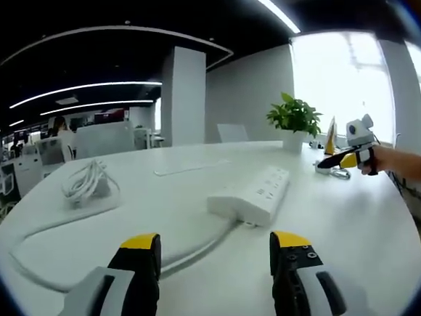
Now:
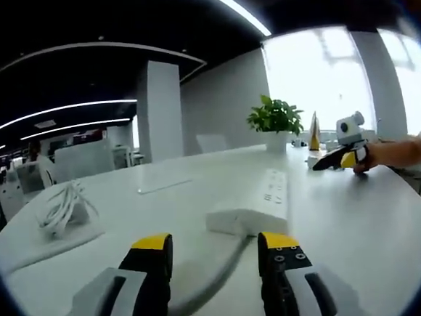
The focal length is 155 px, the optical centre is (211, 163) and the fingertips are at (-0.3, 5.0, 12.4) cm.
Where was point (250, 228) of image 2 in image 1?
[240, 215]
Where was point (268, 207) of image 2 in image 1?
[258, 200]
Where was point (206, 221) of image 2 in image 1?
[207, 203]
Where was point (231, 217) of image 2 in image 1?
[224, 203]
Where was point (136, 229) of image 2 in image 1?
[149, 205]
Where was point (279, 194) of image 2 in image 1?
[272, 190]
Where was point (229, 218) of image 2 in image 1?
[223, 203]
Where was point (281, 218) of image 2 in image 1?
[266, 209]
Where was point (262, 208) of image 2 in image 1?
[252, 200]
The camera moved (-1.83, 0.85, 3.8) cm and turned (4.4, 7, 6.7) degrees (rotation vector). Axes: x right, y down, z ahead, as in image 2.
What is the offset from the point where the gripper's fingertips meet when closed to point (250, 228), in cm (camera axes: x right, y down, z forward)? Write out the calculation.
Same point in image 1: (240, 215)
Lens distortion: too large to triangulate
Depth ≈ 14.6 cm
Right of the camera ≈ 4.1 cm
Down from the camera ≈ 6.6 cm
Offset = (right, down, depth) − fingertips = (4.1, 6.6, 14.6) − (-0.3, 5.0, 12.4) = (4.4, 1.6, 2.2) cm
Would the fingertips close on that exact spot? no
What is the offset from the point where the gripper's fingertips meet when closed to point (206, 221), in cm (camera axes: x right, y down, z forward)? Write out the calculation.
Same point in image 1: (207, 203)
Lens distortion: small
Without the rotation = (207, 203) rotated by (-4.4, -7, -6.7) degrees = (193, 218)
Parallax in x = 193 − 206 = -13 px
Pixels from centre = 193 − 211 = -18 px
Depth = (focal length × move right − pixels from centre × move ahead) ÷ parallax = (155 × (-1.83) − (-18) × 3.8) ÷ (-13) = (-283.65 − (-68.4)) ÷ (-13) = -215.25 ÷ (-13) = 16.6 cm
Right of the camera ≈ -0.6 cm
Down from the camera ≈ 6.5 cm
Offset = (right, down, depth) − fingertips = (-0.6, 6.5, 16.6) − (-0.3, 5.0, 12.4) = (-0.3, 1.5, 4.2) cm
Would the fingertips close on that exact spot? no
